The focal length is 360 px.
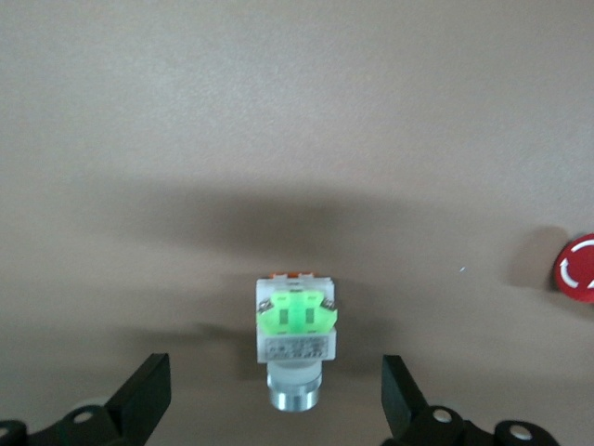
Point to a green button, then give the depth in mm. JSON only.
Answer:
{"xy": [295, 334], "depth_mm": 167}

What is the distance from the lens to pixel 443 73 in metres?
0.17

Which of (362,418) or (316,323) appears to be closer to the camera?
(316,323)

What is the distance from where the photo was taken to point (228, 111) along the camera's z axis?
16.7cm

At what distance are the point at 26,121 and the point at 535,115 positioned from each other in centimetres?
24.4

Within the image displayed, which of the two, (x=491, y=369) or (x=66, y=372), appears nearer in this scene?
(x=66, y=372)

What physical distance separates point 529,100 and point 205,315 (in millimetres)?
198

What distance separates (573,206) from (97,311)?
25.7 cm

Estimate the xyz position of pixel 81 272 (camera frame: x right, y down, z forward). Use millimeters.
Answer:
(-108, 23, 177)

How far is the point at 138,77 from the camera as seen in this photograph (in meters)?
0.16

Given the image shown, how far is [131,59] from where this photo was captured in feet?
0.52

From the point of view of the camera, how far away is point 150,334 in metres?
0.19

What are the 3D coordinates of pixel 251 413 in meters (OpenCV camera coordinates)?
(-0.027, 0.105, 0.202)

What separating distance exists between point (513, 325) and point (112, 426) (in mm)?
205

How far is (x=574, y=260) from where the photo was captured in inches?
7.57

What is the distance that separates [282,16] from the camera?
0.527ft

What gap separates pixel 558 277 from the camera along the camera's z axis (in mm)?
196

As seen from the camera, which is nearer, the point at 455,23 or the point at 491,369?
the point at 455,23
